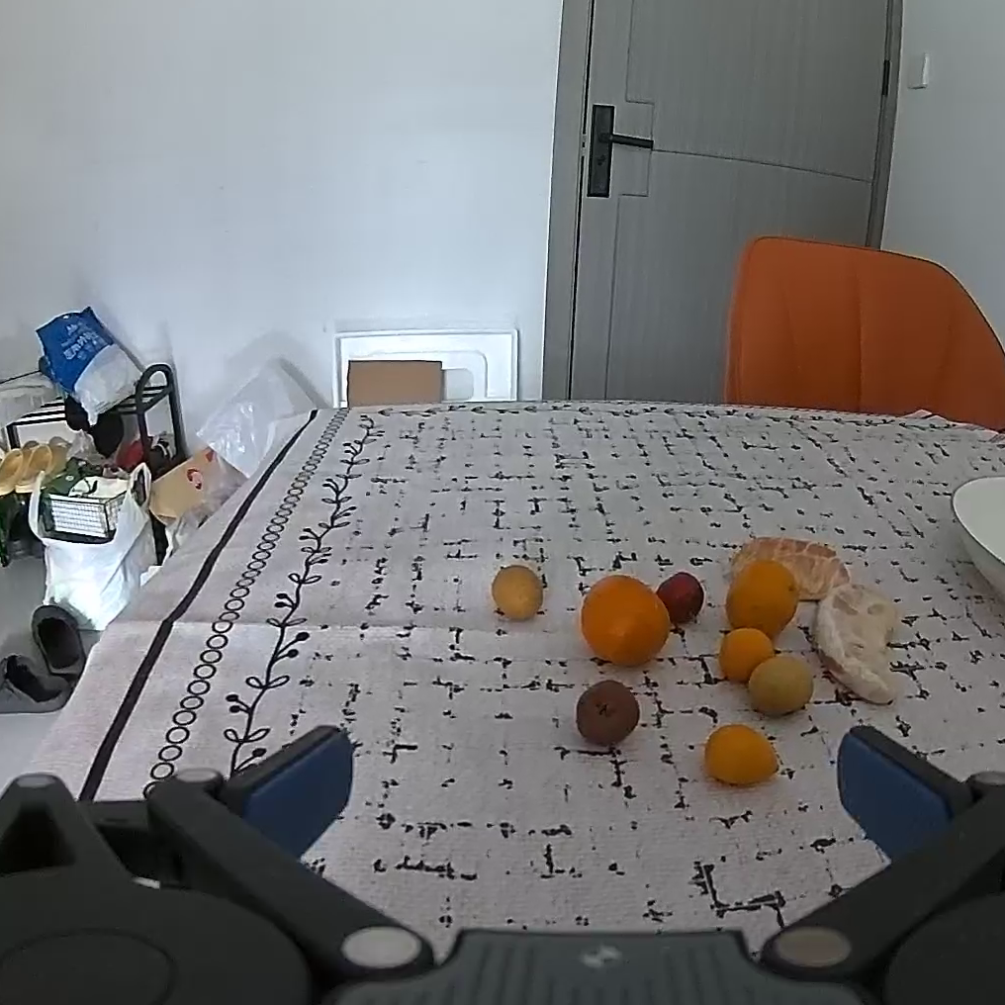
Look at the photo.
Operator: Which direction, left or right as seen by the camera, moves the yellowish fruit near (515, 590) horizontally farther from the small orange near (739, 753)?
Robot: Left
Operator: If a sideways scanning beam hits the small orange near (739, 753) after the yellowish fruit near (515, 590), is it travelling toward the right or left?
Robot: Right
